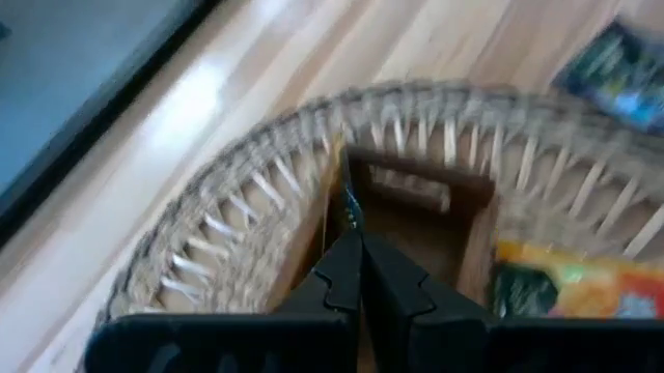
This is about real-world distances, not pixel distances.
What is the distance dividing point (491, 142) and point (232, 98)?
0.638 feet

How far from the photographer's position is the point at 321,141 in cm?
22.1

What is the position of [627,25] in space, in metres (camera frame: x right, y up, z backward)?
(0.190, 0.107, -0.216)

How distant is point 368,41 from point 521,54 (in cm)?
11.0

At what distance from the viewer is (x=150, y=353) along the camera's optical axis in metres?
0.035

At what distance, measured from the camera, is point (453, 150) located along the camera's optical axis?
0.658 ft

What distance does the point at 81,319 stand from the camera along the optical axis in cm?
21.6

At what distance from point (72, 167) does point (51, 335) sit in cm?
13.2

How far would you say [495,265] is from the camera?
0.546 ft

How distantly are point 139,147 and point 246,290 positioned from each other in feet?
0.528

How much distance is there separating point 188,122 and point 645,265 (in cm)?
30.0

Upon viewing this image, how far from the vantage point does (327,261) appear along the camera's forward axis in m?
0.080

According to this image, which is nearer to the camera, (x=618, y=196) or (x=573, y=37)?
(x=618, y=196)

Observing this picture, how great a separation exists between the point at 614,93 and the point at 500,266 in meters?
0.127

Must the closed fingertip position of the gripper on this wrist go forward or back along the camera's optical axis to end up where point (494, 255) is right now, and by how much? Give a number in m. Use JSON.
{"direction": "forward", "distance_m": 0.059}

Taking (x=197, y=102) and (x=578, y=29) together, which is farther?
(x=197, y=102)

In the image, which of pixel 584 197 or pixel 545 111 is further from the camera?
pixel 545 111

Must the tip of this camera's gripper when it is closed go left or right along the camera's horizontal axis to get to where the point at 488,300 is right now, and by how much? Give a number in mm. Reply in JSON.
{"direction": "right", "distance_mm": 63}

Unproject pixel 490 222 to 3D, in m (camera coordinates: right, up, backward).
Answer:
(0.065, -0.014, -0.141)

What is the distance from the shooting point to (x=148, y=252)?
0.222 metres

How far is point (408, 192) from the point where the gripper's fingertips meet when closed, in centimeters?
5.1

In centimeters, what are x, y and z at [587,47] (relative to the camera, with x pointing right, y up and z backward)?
(16.3, 9.2, -21.5)

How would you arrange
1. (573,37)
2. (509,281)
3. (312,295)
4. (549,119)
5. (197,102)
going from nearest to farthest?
(312,295), (509,281), (549,119), (573,37), (197,102)

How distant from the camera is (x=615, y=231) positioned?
0.531 feet

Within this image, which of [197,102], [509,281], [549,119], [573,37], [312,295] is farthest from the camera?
[197,102]

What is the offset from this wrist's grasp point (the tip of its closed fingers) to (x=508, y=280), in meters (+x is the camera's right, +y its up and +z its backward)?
(0.074, -0.025, -0.053)

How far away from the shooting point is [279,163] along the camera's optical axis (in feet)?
0.729
